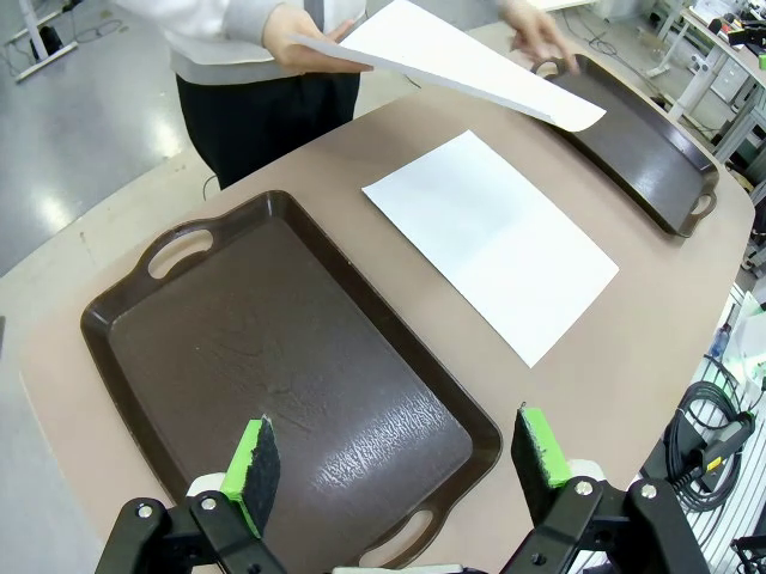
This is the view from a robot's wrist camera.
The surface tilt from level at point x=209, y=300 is 0°.
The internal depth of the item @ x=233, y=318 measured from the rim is 0.8 inches.
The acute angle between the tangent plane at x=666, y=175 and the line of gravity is 89°.
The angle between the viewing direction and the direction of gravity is 27°.
